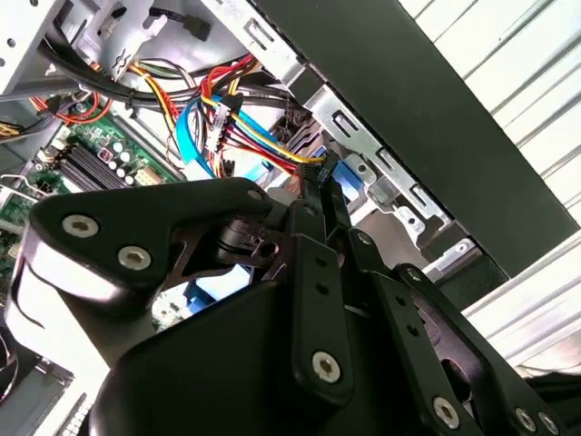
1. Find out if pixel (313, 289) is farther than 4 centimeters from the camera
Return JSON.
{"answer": true}
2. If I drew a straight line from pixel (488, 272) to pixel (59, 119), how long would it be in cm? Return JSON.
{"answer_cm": 33.2}
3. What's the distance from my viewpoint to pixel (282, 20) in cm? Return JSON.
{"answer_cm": 12.6}
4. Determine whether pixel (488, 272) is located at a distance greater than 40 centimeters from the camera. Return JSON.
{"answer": false}
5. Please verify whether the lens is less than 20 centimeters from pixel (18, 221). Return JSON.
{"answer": false}
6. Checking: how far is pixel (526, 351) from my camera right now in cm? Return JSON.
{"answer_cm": 39.1}
